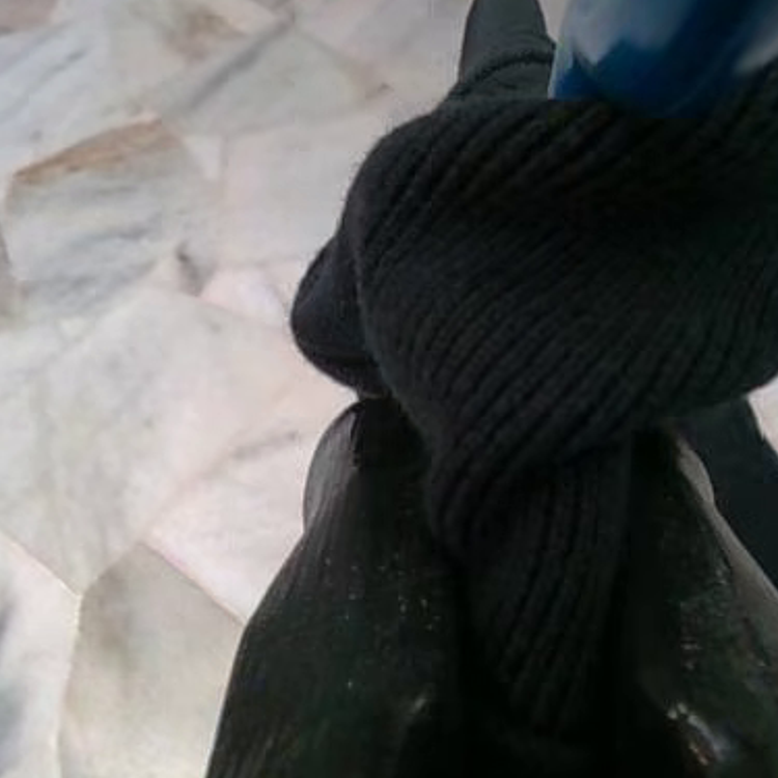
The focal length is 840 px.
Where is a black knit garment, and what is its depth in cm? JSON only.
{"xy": [559, 279], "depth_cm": 5.9}
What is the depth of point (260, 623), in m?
0.060
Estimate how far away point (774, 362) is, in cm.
6.3
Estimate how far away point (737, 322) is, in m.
0.060
